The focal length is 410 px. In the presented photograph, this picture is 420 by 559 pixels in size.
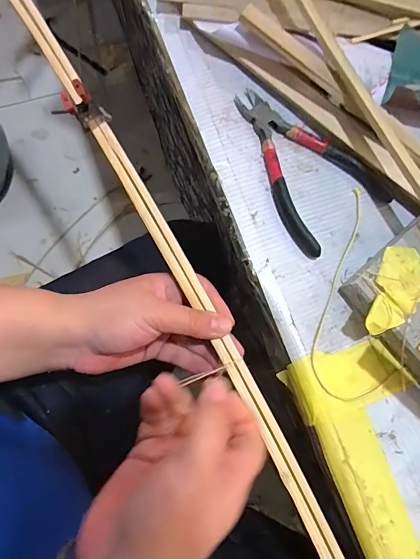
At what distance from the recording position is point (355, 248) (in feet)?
1.13

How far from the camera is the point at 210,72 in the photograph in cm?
36.7

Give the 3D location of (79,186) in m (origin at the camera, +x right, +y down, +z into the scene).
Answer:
(-0.344, -0.247, 1.096)

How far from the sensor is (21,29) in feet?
3.79

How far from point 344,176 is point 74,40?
1.24 metres

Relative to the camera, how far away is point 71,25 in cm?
125.2

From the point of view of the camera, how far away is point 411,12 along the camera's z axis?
14.53 inches

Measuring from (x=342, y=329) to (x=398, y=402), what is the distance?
69 mm

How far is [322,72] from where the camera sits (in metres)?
0.34

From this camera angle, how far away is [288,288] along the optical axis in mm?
330

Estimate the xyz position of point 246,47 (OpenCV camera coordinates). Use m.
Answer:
(0.031, -0.197, 0.351)

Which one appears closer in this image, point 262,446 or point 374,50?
point 262,446

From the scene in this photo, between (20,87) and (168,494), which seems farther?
(20,87)

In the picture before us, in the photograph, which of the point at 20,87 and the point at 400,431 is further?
the point at 20,87

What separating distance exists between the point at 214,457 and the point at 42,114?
3.846 feet

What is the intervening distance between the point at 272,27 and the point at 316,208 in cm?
15.1

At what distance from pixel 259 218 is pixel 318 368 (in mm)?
128

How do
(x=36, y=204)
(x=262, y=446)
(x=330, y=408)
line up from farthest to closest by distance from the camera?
(x=36, y=204)
(x=330, y=408)
(x=262, y=446)

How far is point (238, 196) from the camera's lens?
0.34 meters

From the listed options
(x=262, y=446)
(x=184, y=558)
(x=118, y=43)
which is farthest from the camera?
(x=118, y=43)

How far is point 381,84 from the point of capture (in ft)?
1.13

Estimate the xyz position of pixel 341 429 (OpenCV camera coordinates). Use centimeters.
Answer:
(9.9, 11.3, 31.1)

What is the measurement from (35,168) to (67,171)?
8.5 centimetres
